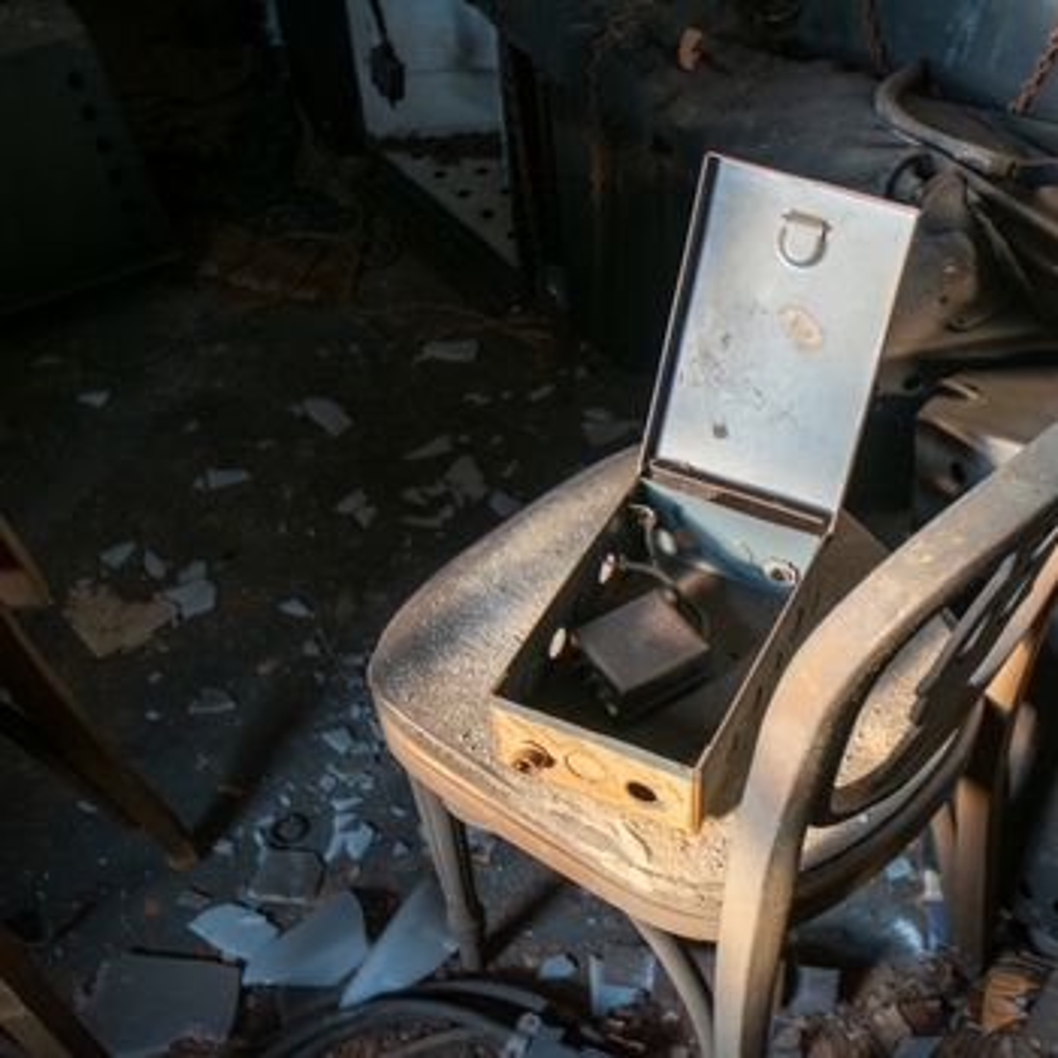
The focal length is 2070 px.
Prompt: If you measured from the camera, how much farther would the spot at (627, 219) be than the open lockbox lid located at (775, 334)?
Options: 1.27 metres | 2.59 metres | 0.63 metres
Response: 0.63 metres

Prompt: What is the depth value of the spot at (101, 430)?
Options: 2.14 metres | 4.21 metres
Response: 2.14 metres

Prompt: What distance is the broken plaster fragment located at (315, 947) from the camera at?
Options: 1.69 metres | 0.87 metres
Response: 1.69 metres

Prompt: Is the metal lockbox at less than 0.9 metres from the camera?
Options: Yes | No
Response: No

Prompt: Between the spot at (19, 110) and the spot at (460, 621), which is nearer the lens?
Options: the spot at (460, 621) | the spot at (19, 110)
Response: the spot at (460, 621)

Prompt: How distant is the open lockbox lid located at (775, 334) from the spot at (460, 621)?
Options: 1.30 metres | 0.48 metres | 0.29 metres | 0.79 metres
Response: 0.29 metres

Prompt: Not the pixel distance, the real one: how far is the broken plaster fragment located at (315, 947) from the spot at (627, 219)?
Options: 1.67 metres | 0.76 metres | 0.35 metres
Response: 0.76 metres

